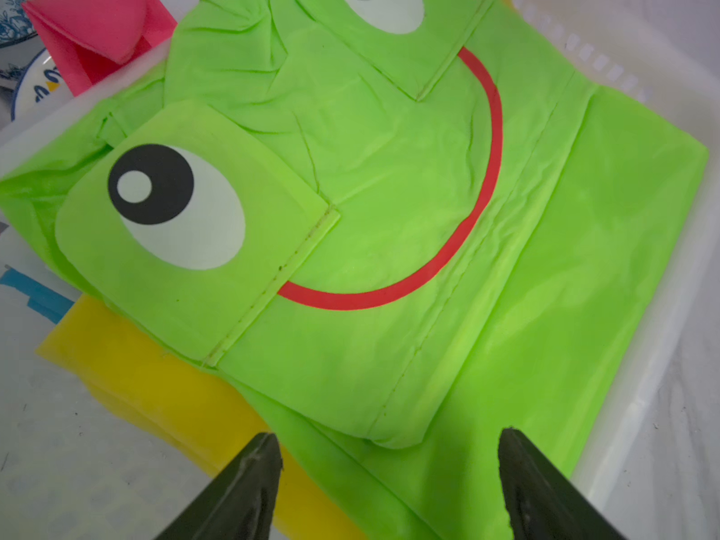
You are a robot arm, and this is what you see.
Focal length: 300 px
Give the depth of point 204,483 relative to the camera. Measure in cm. Number only.
19.0
how far between point 204,483 and point 657,101
Measure in cm. Number only.
32.9
Determine whether point 245,378 is positioned farther from the camera than point 657,101.
Nope
Where along the depth axis is point 609,68, counting from the camera? Measure in cm. Number only.
15.8
How far away from the viewer does point 651,515 sit? Measure in cm. Number only.
19.4
